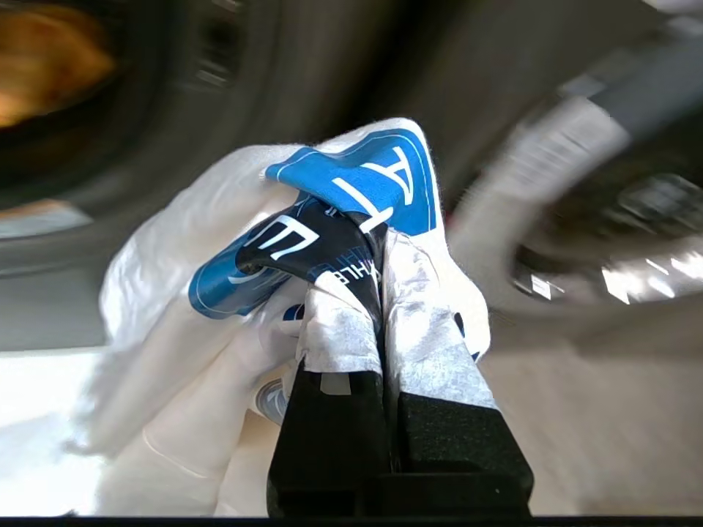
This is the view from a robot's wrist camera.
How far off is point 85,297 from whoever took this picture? 0.535 meters
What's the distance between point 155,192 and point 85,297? 0.194 meters
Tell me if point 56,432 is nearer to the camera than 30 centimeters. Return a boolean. false
